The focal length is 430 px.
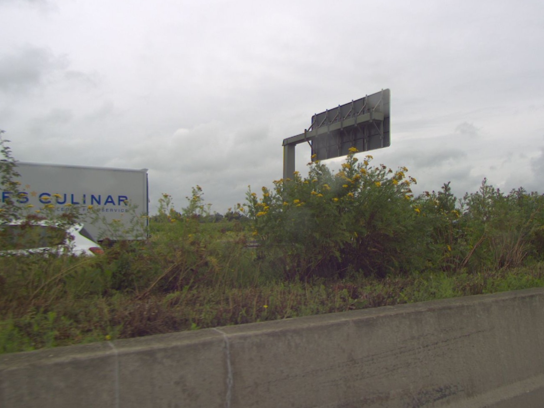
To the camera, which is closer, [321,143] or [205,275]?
[205,275]

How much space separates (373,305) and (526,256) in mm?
5220

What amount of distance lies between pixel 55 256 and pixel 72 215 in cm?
40

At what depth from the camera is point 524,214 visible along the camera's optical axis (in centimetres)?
716

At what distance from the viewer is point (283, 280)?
13.3 feet

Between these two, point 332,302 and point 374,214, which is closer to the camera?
point 332,302

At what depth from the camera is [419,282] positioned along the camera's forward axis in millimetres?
4459

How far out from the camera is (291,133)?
2869cm

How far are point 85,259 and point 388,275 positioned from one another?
3104 millimetres

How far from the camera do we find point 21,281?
3093mm

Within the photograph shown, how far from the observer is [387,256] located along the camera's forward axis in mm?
5049

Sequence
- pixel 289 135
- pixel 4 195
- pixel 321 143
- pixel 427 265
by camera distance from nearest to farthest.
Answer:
1. pixel 4 195
2. pixel 427 265
3. pixel 321 143
4. pixel 289 135

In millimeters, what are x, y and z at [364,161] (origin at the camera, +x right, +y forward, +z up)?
(1060, 5019, 474)

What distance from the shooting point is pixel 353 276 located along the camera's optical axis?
4.61 metres

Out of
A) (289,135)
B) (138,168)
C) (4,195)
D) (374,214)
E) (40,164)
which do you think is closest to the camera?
(4,195)

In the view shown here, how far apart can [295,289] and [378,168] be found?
199cm

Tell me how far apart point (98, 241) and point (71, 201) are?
448 mm

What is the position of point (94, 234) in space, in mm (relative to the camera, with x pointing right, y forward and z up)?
(-1451, 3428, -237)

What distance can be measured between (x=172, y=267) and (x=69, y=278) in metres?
0.82

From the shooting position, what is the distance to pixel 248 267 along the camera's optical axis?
4.17m

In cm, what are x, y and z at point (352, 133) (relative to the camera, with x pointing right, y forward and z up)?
(460, 2505, 391)

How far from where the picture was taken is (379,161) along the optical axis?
16.7 ft
